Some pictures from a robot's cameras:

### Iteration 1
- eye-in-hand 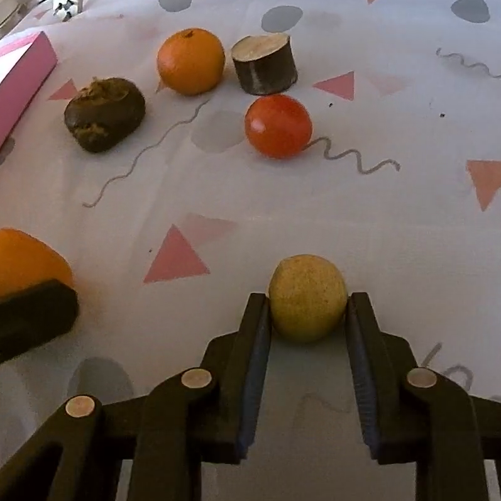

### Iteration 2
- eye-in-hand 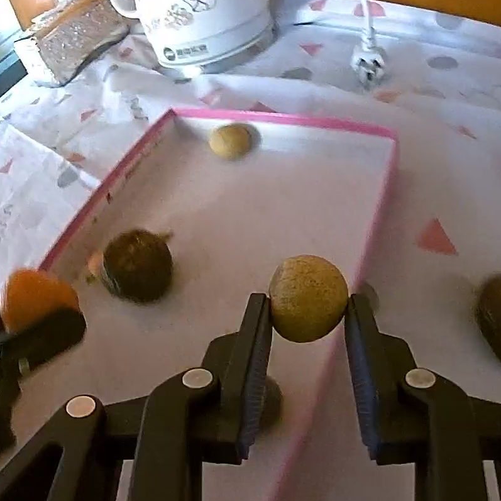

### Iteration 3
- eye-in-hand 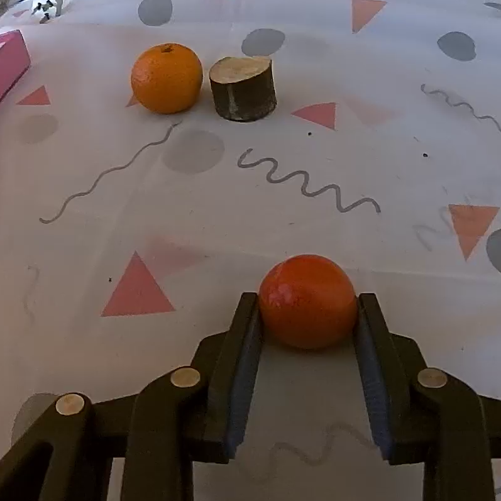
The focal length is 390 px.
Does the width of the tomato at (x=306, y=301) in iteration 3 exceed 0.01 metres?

Yes.

